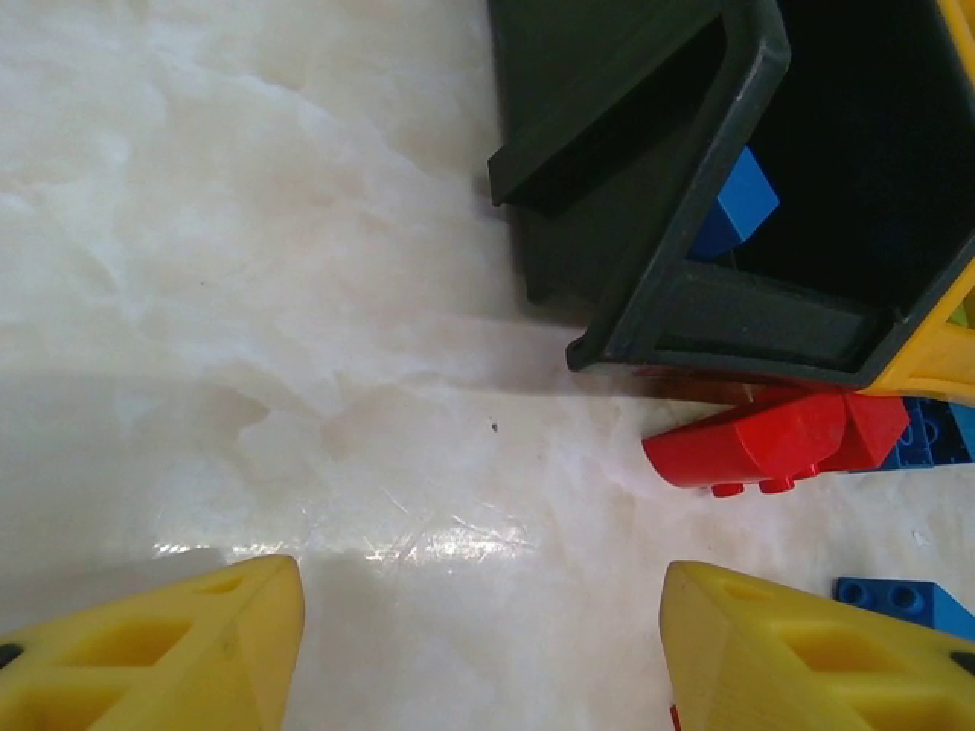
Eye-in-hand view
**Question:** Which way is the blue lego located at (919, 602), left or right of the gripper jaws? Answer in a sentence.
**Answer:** The blue lego located at (919, 602) is positioned to the gripper's right.

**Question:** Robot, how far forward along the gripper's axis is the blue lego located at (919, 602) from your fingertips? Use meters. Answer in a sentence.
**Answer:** The remaining forward travel before the fingers are even with the blue lego located at (919, 602) is 0.076 metres.

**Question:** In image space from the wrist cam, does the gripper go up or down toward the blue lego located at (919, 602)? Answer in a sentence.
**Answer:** Going by the hand-eye camera, the hand must shift toward the blue lego located at (919, 602) down.

